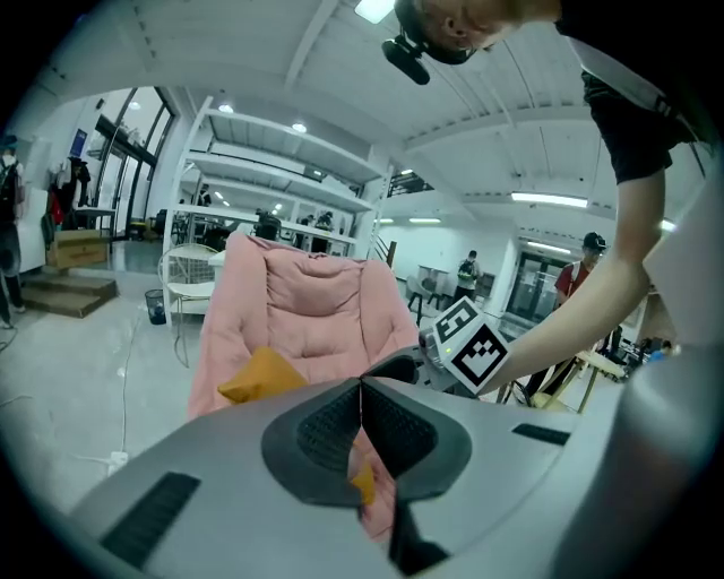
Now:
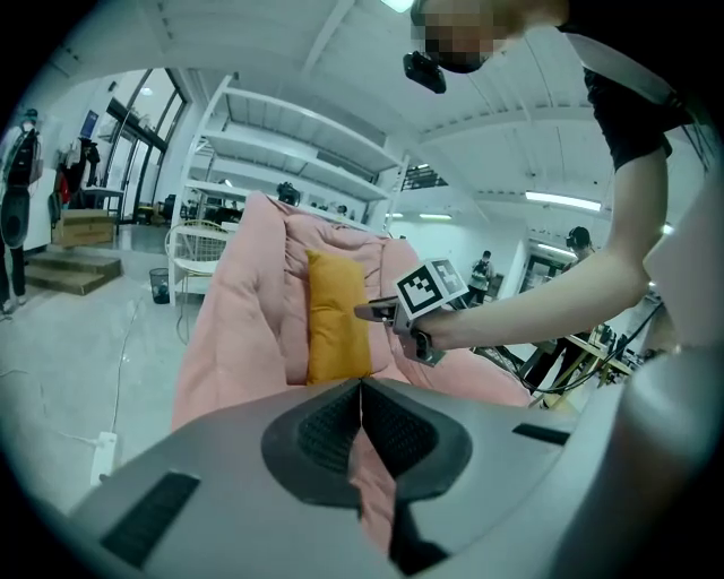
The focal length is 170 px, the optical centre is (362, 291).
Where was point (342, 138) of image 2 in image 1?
[325, 153]
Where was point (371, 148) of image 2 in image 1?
[355, 162]
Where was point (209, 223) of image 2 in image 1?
[200, 245]
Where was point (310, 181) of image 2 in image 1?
[297, 196]
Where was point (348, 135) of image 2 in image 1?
[331, 149]
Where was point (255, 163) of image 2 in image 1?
[241, 181]
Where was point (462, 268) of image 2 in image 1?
[452, 269]
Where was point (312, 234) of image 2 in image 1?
[291, 268]
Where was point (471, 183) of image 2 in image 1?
[457, 186]
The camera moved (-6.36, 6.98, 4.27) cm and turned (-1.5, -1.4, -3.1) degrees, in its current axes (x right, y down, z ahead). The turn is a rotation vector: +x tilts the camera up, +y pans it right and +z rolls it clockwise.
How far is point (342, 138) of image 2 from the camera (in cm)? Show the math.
In image 1: (325, 153)
Lens distortion: too large to triangulate
Estimated depth: about 138.8 cm
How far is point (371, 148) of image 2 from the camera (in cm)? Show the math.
In image 1: (355, 162)
Lens distortion: too large to triangulate
Estimated depth: about 146.9 cm
